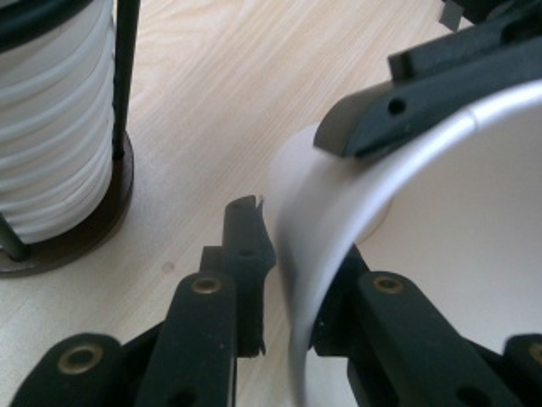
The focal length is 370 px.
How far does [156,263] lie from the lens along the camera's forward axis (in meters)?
0.177

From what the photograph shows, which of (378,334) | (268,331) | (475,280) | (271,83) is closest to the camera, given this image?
(378,334)

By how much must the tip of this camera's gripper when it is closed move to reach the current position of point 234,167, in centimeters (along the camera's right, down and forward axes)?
(-2.2, -2.9, 10.4)

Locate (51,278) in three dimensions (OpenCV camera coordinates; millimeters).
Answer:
(-99, 34, 157)

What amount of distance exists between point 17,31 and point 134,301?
131 mm

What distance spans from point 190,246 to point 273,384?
0.256 feet

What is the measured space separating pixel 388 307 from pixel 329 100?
8.90 inches

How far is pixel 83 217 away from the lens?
0.522 ft

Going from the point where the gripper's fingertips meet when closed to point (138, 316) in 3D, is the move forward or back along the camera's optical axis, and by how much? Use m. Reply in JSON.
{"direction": "forward", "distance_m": 0.051}

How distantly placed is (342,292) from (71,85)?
8.5 cm

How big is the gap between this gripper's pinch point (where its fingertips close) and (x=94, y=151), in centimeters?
7.2

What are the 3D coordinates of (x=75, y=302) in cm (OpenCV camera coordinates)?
(-8.8, 4.4, 15.7)

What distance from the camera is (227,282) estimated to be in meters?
0.072

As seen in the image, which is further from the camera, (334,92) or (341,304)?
(334,92)

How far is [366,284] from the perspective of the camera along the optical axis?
0.234 feet

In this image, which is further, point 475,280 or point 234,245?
point 475,280

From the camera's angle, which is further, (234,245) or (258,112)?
(258,112)

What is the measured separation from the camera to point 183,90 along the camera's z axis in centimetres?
22.6

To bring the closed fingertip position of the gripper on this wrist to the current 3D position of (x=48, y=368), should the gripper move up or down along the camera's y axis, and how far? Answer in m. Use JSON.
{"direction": "down", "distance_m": 0.017}

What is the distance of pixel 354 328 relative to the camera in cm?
7.5

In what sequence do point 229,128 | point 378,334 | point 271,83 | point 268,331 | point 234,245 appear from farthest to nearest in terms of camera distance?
point 271,83 → point 229,128 → point 268,331 → point 234,245 → point 378,334

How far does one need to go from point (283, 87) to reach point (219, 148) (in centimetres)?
7.5

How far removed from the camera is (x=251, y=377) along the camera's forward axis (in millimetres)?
174

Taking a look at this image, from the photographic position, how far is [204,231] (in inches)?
7.63

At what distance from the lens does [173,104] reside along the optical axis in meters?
0.220

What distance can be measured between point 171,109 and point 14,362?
0.151m

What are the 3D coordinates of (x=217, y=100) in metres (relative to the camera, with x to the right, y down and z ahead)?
(-0.034, -0.065, 0.233)
